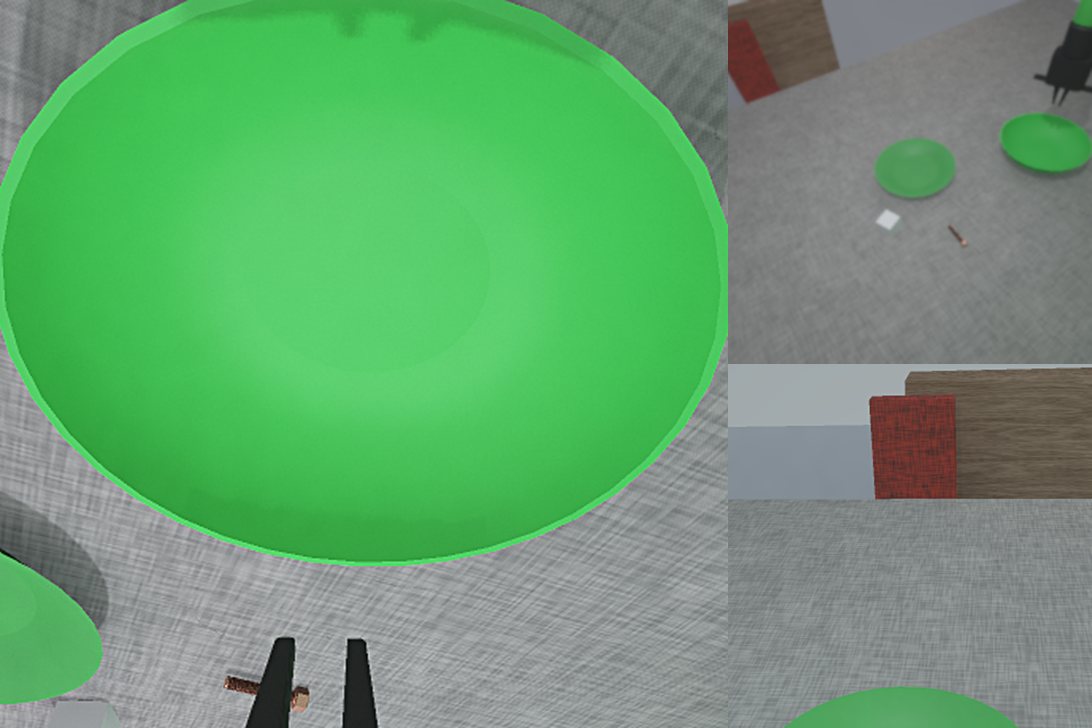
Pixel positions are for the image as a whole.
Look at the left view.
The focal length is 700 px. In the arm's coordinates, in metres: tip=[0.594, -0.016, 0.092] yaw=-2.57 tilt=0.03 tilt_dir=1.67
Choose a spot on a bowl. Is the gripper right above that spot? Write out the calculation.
Bowl: pixel (362, 273)
Going straight down, the gripper lands at: (357, 257)
Error right in the picture ≈ 0.002 m
Error up in the picture ≈ -0.007 m
Picture right, in the arm's axes = (cos(yaw), sin(yaw)) = (cos(-2.57), sin(-2.57)) = (-0.841, -0.541)
Picture up, in the arm's axes = (-sin(yaw), cos(yaw)) = (0.541, -0.841)
Move = error right · picture right + error up · picture up = 0.002 · (-0.841, -0.541) + (-0.007) · (0.541, -0.841) = (-0.005, 0.005) m
Goal = tip + move = (0.594, -0.016) + (-0.005, 0.005) = (0.589, -0.011) m
Distance to move = √((-0.005)² + 0.005²) = 0.007 m
Lined up (within 0.02 m)? 0.007 < 0.02, so yes
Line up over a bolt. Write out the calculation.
Bolt: pixel (251, 687)
Going straight down, the gripper lands at: (357, 257)
Error right in the picture ≈ -0.068 m
Error up in the picture ≈ -0.305 m
Picture right, in the arm's axes = (cos(yaw), sin(yaw)) = (cos(-2.57), sin(-2.57)) = (-0.841, -0.541)
Picture up, in the arm's axes = (-sin(yaw), cos(yaw)) = (0.541, -0.841)
Move = error right · picture right + error up · picture up = -0.068 · (-0.841, -0.541) + (-0.305) · (0.541, -0.841) = (-0.108, 0.293) m
Goal = tip + move = (0.594, -0.016) + (-0.108, 0.293) = (0.486, 0.277) m
Distance to move = √((-0.108)² + 0.293²) = 0.312 m
Lined up to begin with (within 0.02 m)? 0.312 ≥ 0.02, so no
